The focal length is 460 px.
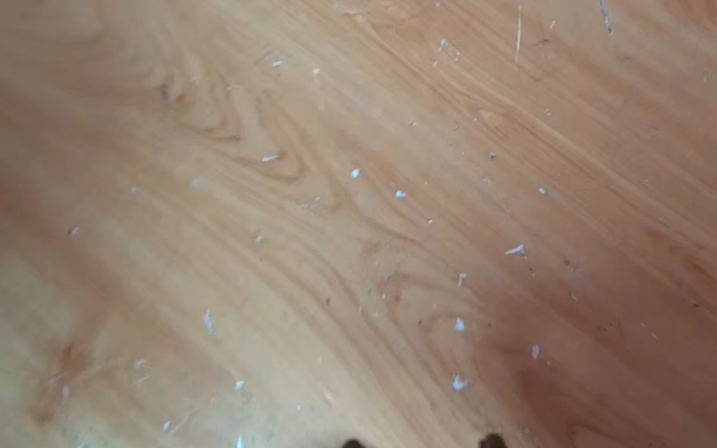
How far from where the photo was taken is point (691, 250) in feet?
0.499

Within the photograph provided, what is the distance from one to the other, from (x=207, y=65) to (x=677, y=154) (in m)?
0.186

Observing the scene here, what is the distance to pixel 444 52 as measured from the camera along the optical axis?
18.0 cm

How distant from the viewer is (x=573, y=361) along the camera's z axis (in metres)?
0.152

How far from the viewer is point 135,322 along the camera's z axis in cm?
17.8

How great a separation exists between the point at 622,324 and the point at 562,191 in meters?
0.048

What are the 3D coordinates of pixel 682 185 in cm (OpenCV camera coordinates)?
(12.0, -1.3, 15.6)

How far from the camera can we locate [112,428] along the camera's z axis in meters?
0.172

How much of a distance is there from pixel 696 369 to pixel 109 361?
0.201 metres

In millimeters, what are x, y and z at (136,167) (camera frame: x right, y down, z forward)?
(-82, -21, 189)

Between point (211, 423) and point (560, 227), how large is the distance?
136mm

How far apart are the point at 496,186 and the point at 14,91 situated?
193 millimetres

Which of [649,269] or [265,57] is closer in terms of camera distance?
[649,269]

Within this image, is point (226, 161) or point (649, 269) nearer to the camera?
point (649, 269)

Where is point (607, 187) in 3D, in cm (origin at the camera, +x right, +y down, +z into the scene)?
(9.2, -1.3, 16.1)

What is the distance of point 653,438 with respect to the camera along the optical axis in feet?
0.473

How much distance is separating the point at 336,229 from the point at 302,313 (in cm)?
3.0

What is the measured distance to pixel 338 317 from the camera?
0.548 feet

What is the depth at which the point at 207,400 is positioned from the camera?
0.169 meters

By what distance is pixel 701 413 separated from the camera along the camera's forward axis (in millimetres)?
143

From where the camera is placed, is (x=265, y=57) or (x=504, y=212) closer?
(x=504, y=212)
